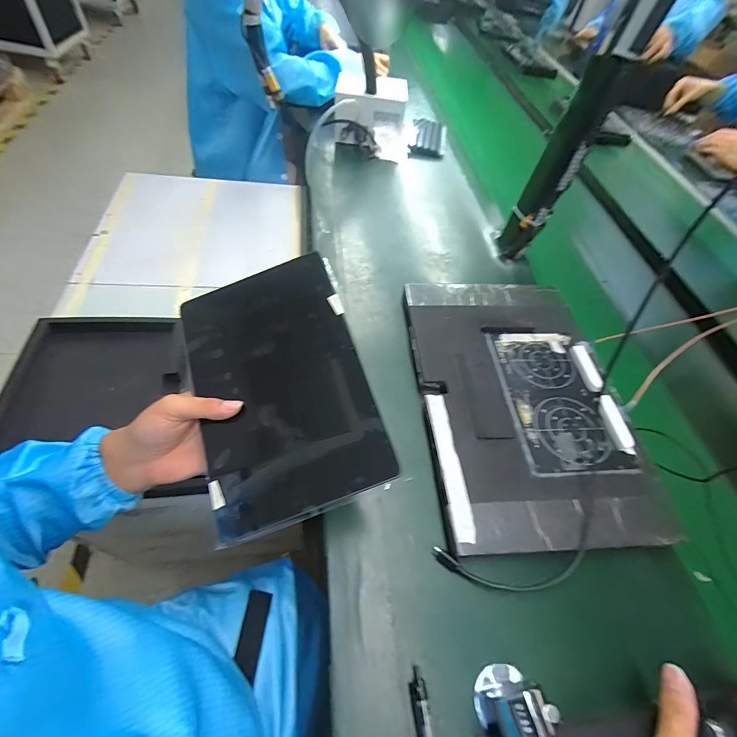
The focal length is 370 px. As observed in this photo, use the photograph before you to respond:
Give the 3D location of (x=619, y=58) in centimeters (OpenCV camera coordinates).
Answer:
(30.5, -37.7, 44.9)

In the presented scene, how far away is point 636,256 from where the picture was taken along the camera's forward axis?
1.17 metres

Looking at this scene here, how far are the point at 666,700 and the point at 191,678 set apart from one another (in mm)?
392

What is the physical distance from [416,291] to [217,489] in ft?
1.29

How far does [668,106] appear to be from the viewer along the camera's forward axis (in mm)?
1226

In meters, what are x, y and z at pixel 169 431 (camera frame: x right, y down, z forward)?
(-0.180, 0.057, 0.335)

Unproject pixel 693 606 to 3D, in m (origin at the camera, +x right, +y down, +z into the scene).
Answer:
(0.334, 0.245, 0.380)

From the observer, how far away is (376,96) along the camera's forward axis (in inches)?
31.61

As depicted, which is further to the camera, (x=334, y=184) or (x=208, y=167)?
(x=208, y=167)

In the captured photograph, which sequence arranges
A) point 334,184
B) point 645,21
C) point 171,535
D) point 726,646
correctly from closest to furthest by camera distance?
point 726,646 < point 645,21 < point 171,535 < point 334,184

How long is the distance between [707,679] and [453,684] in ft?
0.76

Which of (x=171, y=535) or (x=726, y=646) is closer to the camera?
(x=726, y=646)

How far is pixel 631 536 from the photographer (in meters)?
0.39

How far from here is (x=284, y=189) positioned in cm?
93.2

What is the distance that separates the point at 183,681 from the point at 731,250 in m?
1.37

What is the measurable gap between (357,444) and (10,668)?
24.4 cm

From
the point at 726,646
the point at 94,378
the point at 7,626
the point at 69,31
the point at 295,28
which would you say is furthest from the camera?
the point at 69,31

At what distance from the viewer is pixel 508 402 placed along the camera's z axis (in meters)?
0.47

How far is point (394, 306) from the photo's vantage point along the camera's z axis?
57.5 centimetres

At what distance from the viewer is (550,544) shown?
1.237 ft

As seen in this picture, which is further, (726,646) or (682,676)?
(726,646)

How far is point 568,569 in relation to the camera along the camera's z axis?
368mm

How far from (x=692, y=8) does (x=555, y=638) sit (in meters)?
1.95
